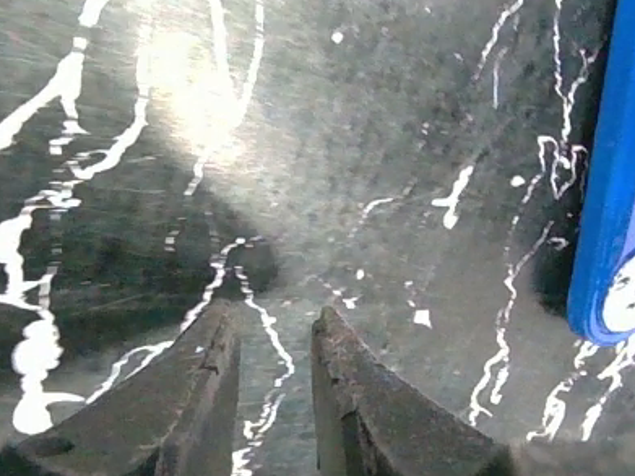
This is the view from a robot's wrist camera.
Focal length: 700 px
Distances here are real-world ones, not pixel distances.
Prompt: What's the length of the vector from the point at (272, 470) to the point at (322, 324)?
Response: ~7.6 centimetres

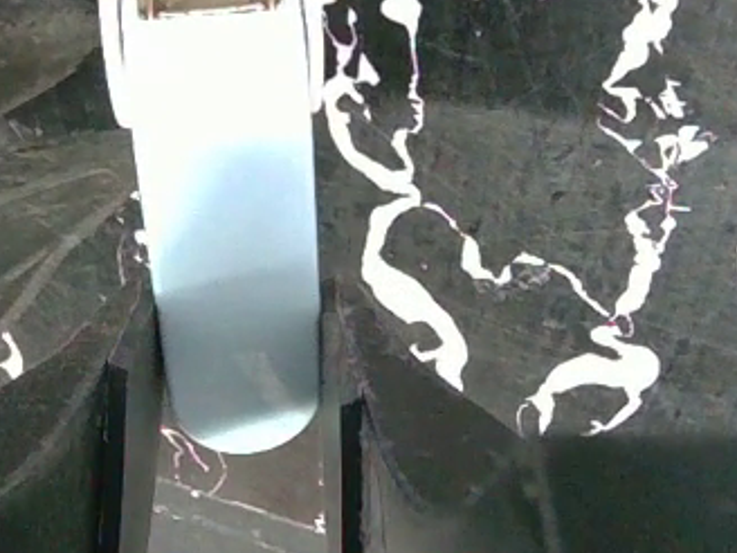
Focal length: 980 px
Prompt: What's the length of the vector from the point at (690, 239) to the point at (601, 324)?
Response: ~2.9 centimetres

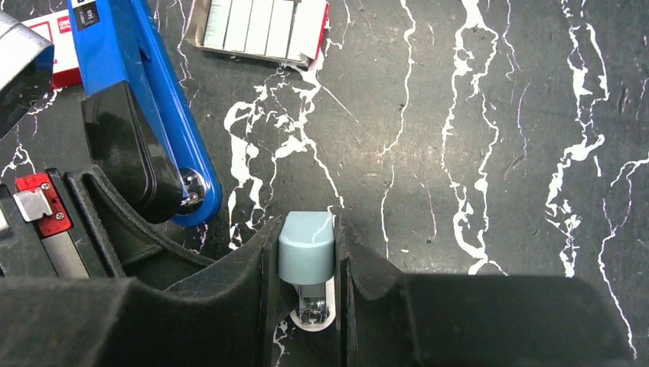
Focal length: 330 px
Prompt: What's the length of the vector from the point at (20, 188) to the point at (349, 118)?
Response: ~14.9 centimetres

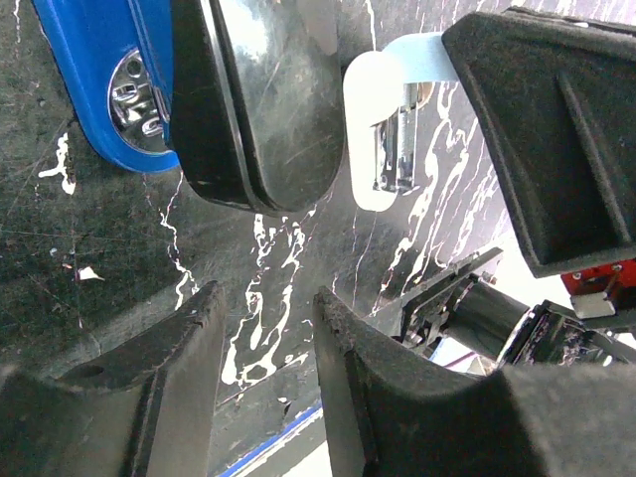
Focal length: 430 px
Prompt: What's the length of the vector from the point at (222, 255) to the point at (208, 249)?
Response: ~0.8 centimetres

